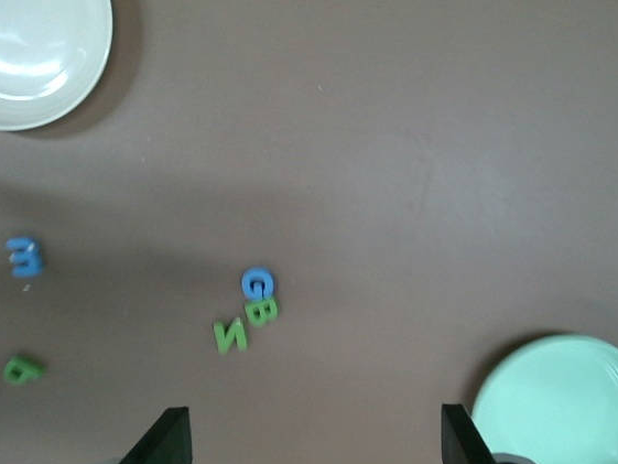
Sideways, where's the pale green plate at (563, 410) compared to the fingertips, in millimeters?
Close to 258 millimeters to the right.
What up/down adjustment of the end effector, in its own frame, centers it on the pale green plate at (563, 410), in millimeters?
Go 146 millimeters down.
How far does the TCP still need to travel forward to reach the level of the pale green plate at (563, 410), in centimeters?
29.0 centimeters along the approach axis.
